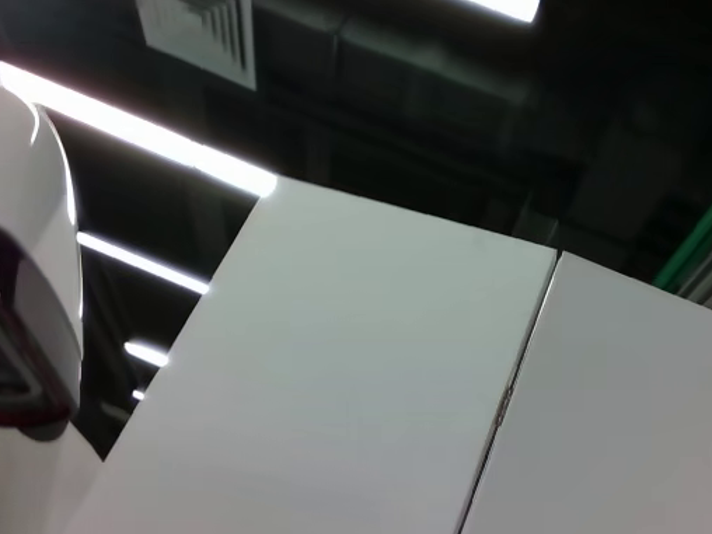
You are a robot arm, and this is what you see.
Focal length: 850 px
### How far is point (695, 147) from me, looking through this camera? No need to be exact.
Around 300 cm.

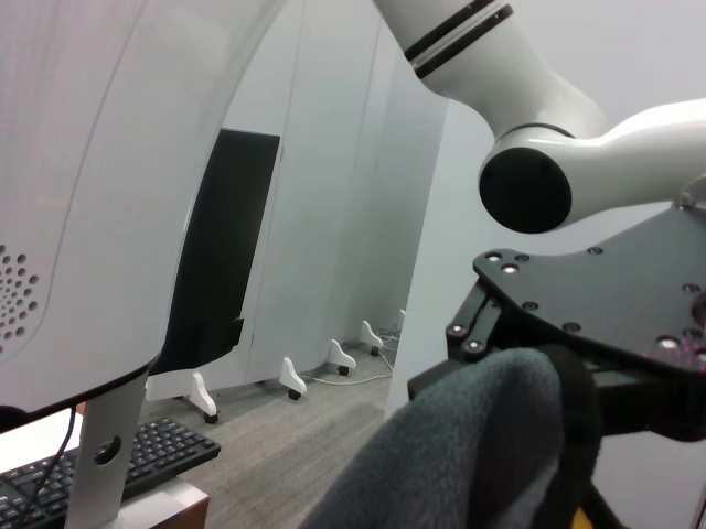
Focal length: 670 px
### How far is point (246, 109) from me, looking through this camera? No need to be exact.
Around 209 cm.

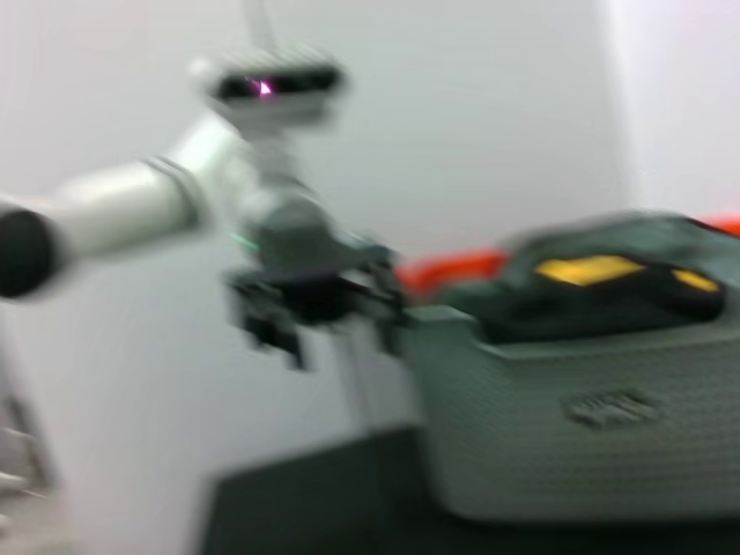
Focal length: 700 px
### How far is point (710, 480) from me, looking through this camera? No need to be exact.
Around 56 cm.

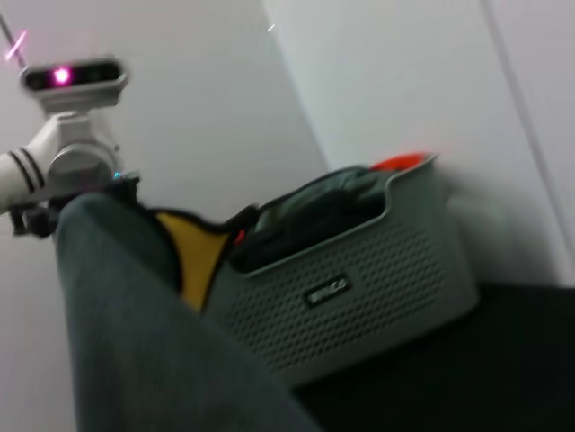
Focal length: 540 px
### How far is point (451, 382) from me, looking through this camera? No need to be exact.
Around 54 cm.

